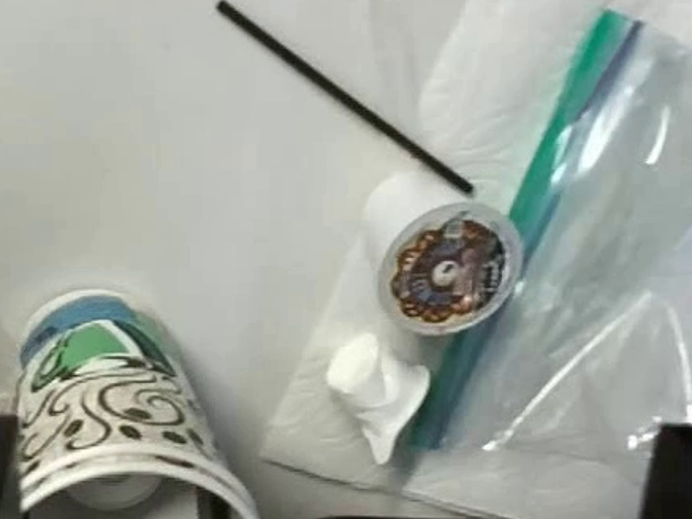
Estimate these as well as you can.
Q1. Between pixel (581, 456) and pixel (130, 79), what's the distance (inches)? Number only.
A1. 9.5

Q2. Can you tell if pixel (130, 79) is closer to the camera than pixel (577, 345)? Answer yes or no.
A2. Yes.

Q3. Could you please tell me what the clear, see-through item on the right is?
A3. A plastic zip bag

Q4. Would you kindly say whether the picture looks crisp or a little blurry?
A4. A little blurry

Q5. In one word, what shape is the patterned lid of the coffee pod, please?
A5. Round

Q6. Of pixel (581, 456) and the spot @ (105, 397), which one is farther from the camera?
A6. pixel (581, 456)

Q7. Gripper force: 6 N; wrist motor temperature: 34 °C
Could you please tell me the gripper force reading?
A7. 6 N

